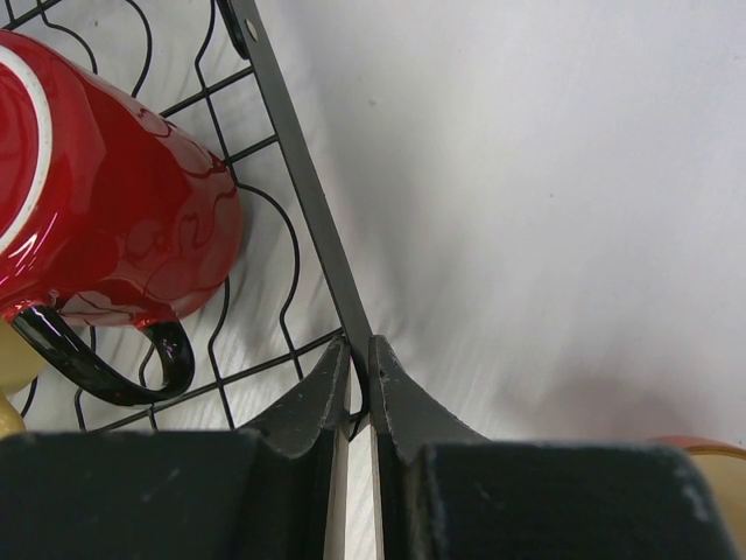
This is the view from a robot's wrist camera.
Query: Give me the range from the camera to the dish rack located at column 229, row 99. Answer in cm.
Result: 23.3 cm
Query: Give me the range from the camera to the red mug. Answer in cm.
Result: 13.6 cm
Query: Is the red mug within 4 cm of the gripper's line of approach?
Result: nope
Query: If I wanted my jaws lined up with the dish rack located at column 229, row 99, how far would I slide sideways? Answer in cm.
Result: 7.0 cm left
